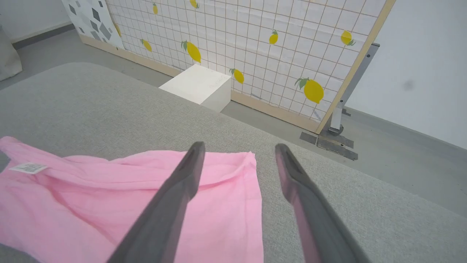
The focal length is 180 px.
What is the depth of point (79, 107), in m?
0.336
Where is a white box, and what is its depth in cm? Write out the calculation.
Location: (199, 86)
Opposite edges: (177, 74), (230, 96)
Span in pixels = sqrt((230 - 177)^2 + (96 - 74)^2) = 57 px
Physical span ≈ 27.2 cm
Distance = focal length * physical span / span in pixels = 180 * 27.2 / 57 = 85.9 cm
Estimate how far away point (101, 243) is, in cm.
16.5
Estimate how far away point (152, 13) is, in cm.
84.0
